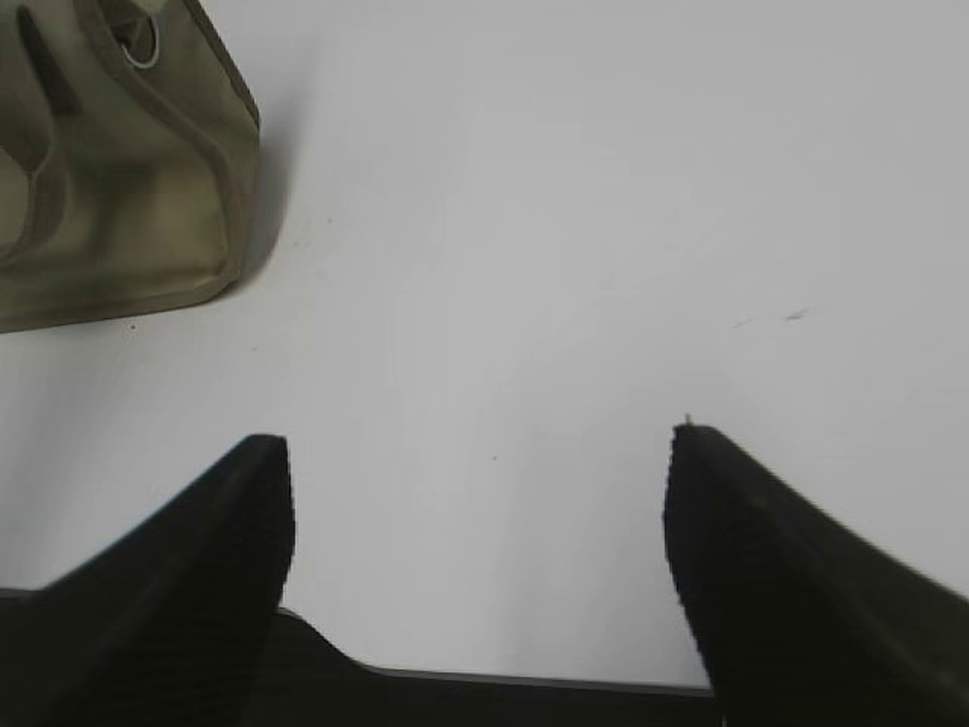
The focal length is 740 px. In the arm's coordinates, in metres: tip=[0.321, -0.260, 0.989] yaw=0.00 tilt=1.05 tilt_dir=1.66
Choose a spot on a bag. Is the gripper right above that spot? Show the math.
Bag: at (120, 165)
Spot straight below the gripper: (558, 716)
Gap right in the picture ~ -0.207 m
Gap up in the picture ~ 0.255 m
Picture right, in the arm's axes = (cos(yaw), sin(yaw)) = (cos(0.00), sin(0.00)) = (1.000, 0.000)
Picture up, in the arm's axes = (-sin(yaw), cos(yaw)) = (0.000, 1.000)
Move = gap right * picture right + gap up * picture up = -0.207 * (1.000, 0.000) + 0.255 * (0.000, 1.000) = (-0.207, 0.255) m
New position = tip + move = (0.321, -0.260) + (-0.207, 0.255) = (0.114, -0.005) m
Length of the move = sqrt((-0.207)**2 + 0.255**2) = 0.328 m
Lined up (within 0.02 m)? 0.328 >= 0.02, so no
